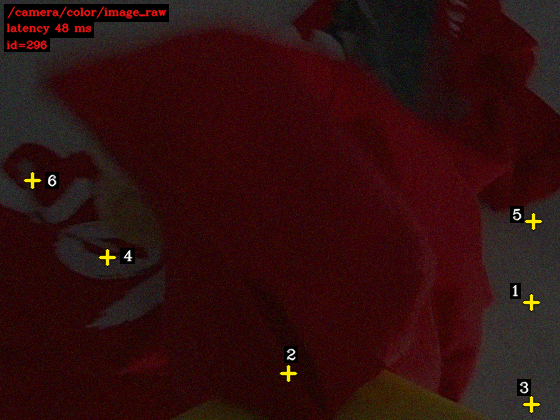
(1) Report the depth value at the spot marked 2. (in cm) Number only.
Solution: 7.6
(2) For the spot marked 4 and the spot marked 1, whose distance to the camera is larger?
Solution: spot marked 1
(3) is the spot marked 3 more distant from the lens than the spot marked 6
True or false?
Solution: true
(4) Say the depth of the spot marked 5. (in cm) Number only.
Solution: 40.4
